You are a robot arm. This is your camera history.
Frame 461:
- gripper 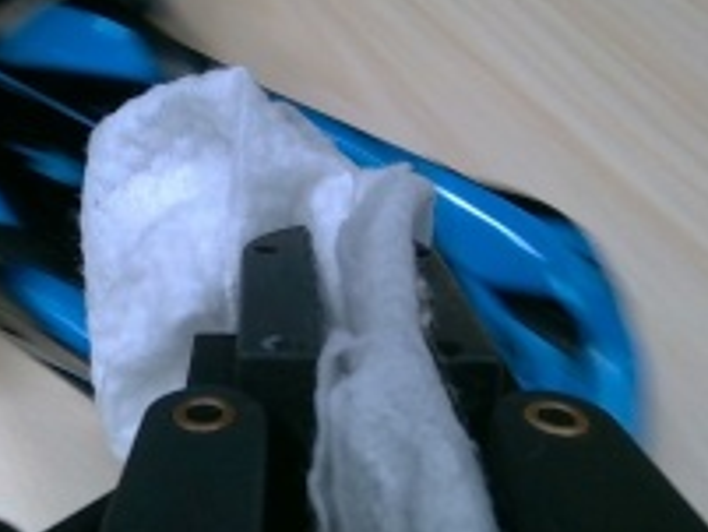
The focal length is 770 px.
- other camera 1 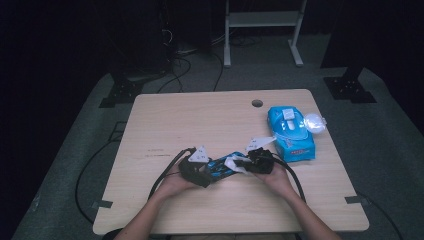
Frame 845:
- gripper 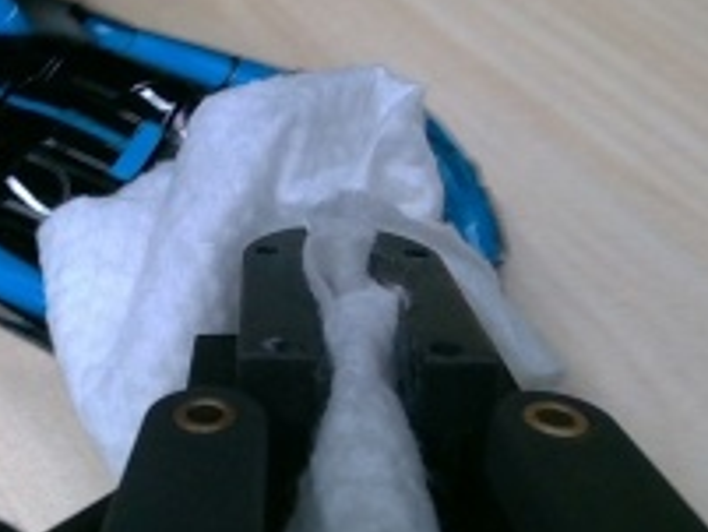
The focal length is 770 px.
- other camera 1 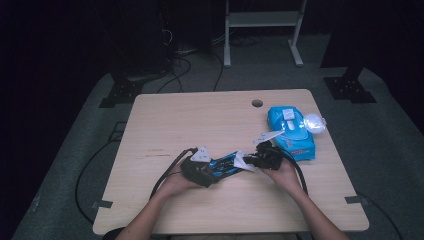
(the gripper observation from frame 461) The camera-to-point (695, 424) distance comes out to 141 millimeters.
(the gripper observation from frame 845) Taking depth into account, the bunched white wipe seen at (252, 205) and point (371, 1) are 101 millimeters apart.
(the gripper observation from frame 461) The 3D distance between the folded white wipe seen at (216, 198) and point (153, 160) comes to 10 millimeters.
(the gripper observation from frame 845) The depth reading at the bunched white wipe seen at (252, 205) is 97 millimeters.
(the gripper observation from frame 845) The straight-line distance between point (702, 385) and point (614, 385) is 14 millimeters.
